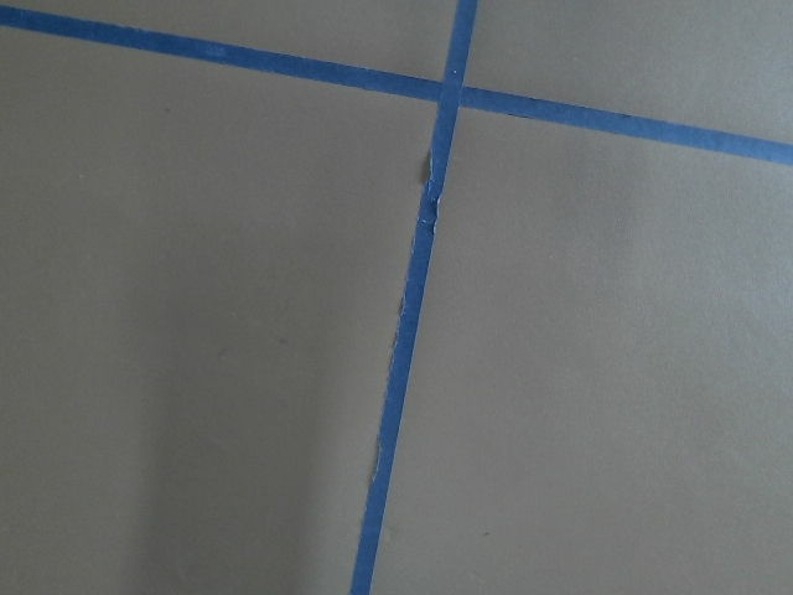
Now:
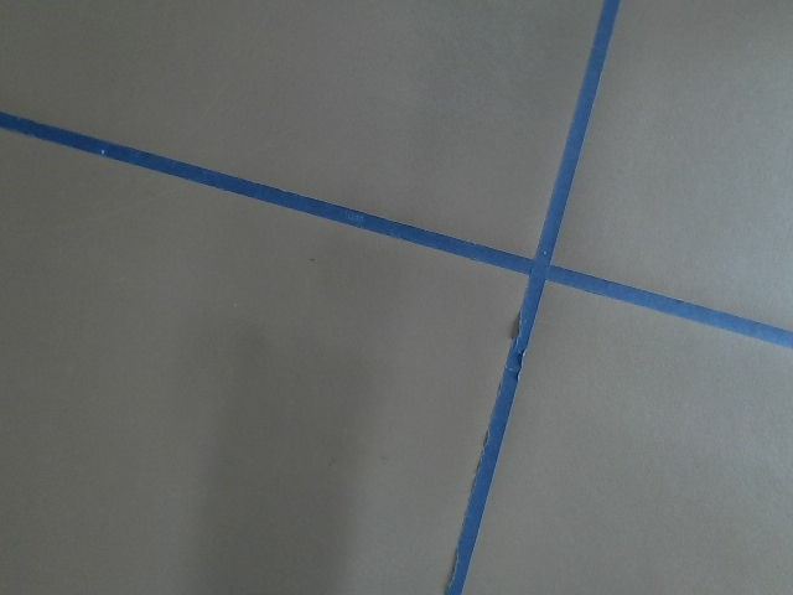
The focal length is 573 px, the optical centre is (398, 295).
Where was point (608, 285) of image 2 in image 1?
[537, 105]
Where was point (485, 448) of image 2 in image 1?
[401, 317]
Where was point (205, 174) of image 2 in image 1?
[23, 15]
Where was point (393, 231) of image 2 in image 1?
[263, 63]
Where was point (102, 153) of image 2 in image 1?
out of view
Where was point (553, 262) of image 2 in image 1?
[466, 82]
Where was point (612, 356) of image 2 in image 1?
[547, 192]
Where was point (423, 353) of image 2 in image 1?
[316, 212]
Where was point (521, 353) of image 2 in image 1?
[435, 200]
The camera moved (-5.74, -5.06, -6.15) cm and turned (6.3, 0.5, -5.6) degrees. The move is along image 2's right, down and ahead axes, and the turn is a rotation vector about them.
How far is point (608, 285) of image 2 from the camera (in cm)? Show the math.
Match in image 1: (537, 105)
Lens distortion: small
With the camera's turn undone = (537, 105) rotated by (-6.3, -0.5, 5.6) degrees = (542, 187)
Parallax in y = 187 - 285 = -98 px
Pixels from centre = 187 - 295 = -108 px
Depth = (focal length * move down - pixels from centre * move ahead) / parallax = (573 * (-5.06) - (-108) * (-6.15)) / (-98) = (-2899.38 - 664.2) / (-98) = -3563.58 / (-98) = 36.4 cm
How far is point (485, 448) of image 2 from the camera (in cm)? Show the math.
Match in image 1: (401, 317)
Lens distortion: small
With the camera's turn undone = (401, 317) rotated by (-6.3, -0.5, 5.6) degrees = (391, 380)
Parallax in x = 391 - 485 = -94 px
Pixels from centre = 391 - 398 = -7 px
Depth = (focal length * move right - pixels from centre * move ahead) / parallax = (573 * (-5.74) - (-7) * (-6.15)) / (-94) = (-3289.02 - 43.05) / (-94) = -3332.07 / (-94) = 35.4 cm
